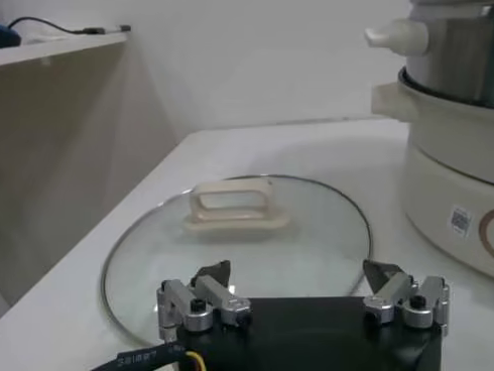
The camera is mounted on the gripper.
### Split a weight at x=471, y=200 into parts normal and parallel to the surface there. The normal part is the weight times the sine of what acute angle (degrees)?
4

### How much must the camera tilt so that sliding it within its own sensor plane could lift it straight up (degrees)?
28

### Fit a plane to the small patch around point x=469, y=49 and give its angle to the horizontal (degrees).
89

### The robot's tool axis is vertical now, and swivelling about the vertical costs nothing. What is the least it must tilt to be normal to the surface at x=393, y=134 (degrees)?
0

